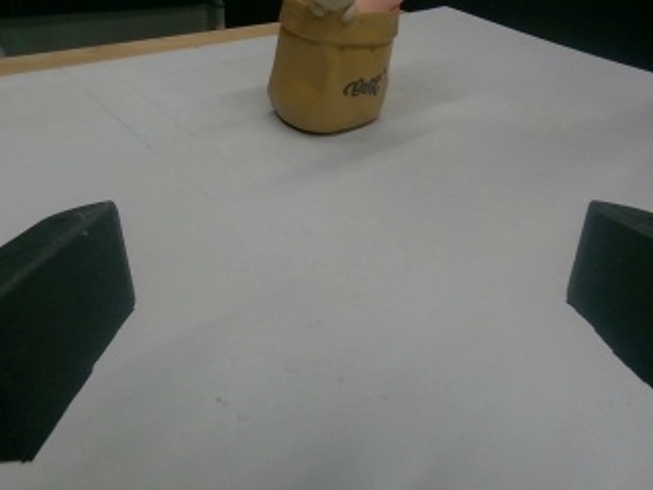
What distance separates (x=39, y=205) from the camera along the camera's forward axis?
0.714 ft

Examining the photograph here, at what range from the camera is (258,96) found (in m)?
0.348

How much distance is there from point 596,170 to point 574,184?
35mm

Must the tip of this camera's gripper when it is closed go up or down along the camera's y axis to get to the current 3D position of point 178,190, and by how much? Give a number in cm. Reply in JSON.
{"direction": "up", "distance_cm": 2.5}

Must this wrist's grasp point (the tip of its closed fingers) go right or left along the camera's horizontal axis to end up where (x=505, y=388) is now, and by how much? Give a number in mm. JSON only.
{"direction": "right", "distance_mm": 62}

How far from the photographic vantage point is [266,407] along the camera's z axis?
5.90 inches

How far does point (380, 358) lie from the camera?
0.170 metres

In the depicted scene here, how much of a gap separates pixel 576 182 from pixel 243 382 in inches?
10.04

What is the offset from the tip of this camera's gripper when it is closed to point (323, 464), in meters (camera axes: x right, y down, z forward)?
(-0.006, 0.073, 0.030)

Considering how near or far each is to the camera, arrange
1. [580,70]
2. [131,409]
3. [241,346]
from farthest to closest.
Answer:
[580,70] > [241,346] > [131,409]

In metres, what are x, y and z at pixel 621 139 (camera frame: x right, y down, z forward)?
(0.239, -0.085, 0.355)

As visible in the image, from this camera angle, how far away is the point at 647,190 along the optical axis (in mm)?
294

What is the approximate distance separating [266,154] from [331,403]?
17.4 cm

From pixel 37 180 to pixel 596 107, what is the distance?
17.72 inches

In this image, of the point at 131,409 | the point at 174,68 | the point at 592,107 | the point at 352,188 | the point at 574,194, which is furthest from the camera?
the point at 592,107

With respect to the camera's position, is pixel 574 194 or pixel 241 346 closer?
pixel 241 346

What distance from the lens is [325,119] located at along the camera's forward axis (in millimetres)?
294

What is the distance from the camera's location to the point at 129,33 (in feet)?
5.232

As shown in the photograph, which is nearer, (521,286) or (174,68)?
(521,286)

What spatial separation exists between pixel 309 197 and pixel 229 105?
0.128 m

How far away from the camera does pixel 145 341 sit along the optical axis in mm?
164

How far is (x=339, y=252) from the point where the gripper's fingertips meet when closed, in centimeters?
10.8

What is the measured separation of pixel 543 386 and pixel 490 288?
52 millimetres

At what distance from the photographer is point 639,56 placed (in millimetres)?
582

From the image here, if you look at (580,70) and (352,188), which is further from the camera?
(580,70)

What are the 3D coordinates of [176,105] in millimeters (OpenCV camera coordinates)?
(-108, -101, 320)

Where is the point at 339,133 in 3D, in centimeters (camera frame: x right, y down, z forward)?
(0.9, -7.8, 31.2)
